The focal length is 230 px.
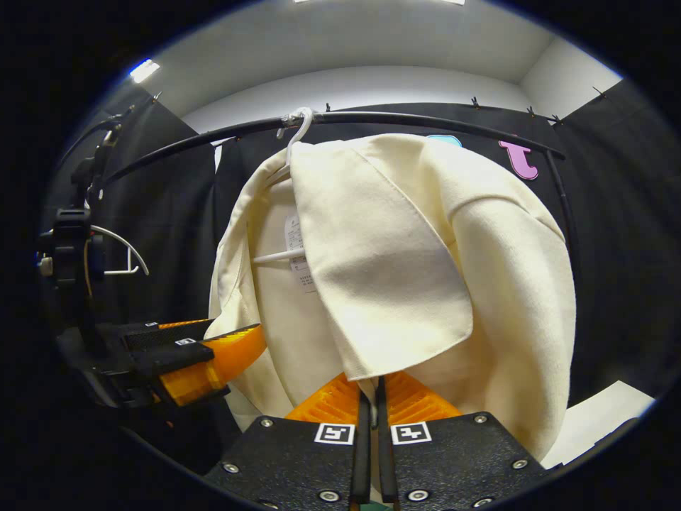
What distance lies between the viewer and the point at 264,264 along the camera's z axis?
0.24 meters

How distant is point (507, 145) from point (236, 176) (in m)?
1.46

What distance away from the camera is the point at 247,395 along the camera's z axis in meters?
0.17

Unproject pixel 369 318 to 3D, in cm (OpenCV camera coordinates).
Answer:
(1.4, 3.5, 10.8)

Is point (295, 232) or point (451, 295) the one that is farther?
point (295, 232)

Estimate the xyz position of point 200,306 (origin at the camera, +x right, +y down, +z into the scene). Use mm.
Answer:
(-649, 252, 870)

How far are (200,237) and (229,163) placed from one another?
562mm

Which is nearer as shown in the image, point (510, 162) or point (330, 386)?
point (330, 386)

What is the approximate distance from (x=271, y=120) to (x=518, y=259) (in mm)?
302

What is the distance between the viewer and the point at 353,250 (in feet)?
0.39

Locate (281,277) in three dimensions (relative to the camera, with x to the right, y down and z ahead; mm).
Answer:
(-61, 26, 230)

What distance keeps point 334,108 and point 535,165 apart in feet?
3.85

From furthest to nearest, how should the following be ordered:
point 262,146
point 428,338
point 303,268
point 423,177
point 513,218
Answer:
point 262,146, point 303,268, point 423,177, point 428,338, point 513,218

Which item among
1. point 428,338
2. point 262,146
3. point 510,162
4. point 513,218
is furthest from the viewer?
point 262,146

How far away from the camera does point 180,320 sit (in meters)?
0.82

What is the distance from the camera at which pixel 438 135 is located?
2.822 feet

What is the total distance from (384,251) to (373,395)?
0.09 meters

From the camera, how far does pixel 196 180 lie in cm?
97.5

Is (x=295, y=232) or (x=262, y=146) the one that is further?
(x=262, y=146)

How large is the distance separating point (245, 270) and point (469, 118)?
1.29 metres

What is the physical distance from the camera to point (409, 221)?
0.11m

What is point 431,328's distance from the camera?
0.328ft

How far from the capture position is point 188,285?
33.39 inches
